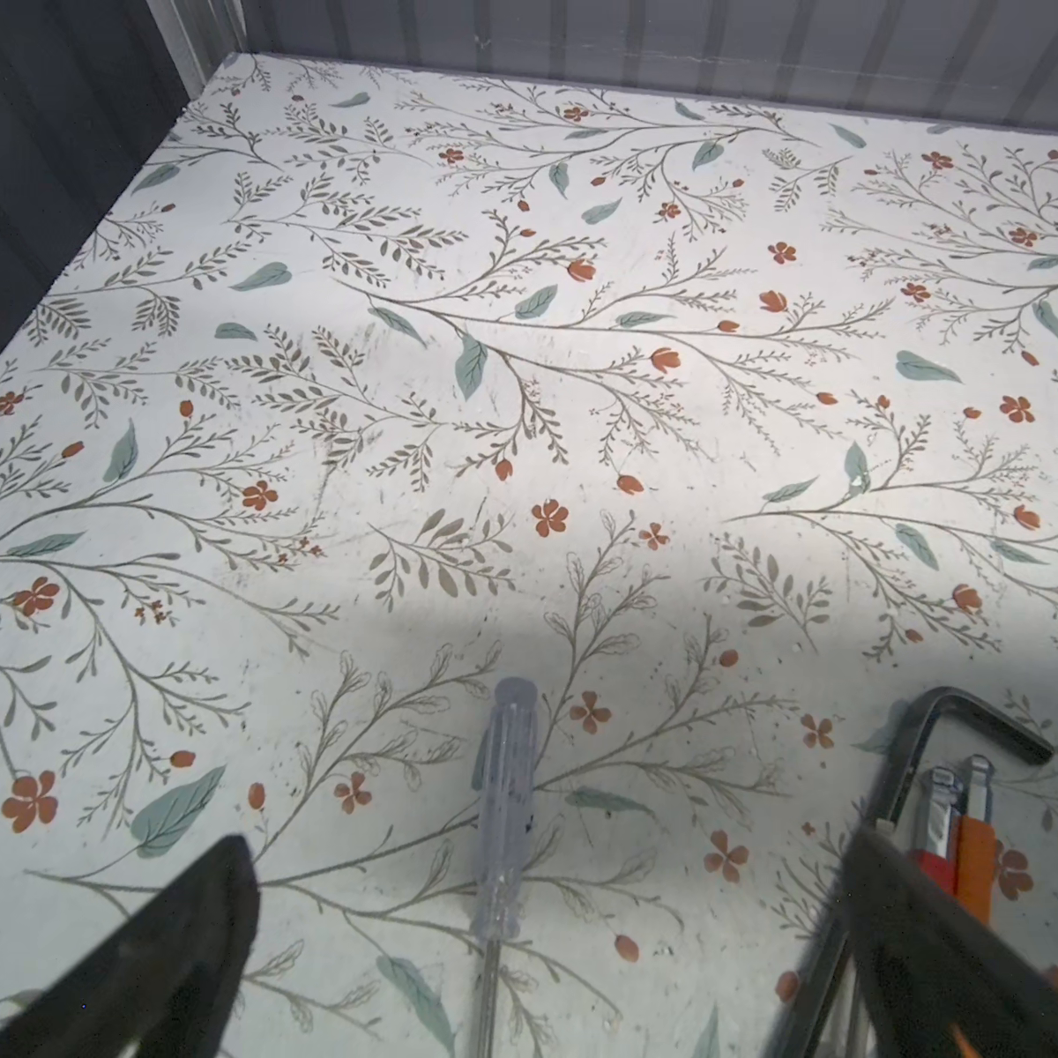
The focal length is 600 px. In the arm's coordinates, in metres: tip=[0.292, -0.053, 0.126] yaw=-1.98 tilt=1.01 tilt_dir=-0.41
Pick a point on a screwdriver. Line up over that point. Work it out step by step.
Screwdriver: at (507, 765)
Going straight down, the gripper lands at: (540, 896)
Gap right in the image ≈ -0.011 m
Gap up in the image ≈ 0.035 m
Image right, in the arm's axes = (cos(yaw), sin(yaw)) = (cos(-1.98), sin(-1.98)) = (-0.398, -0.917)
Image up, in the arm's axes = (-sin(yaw), cos(yaw)) = (0.917, -0.398)
Move = gap right × image right + gap up × image up = -0.011 × (-0.398, -0.917) + 0.035 × (0.917, -0.398) = (0.036, -0.004) m
Goal = tip + move = (0.292, -0.053) + (0.036, -0.004) = (0.328, -0.057) m
Distance to move = √(0.036² + (-0.004)²) = 0.036 m
Lined up already (within 0.02 m)? 0.036 ≥ 0.02, so no
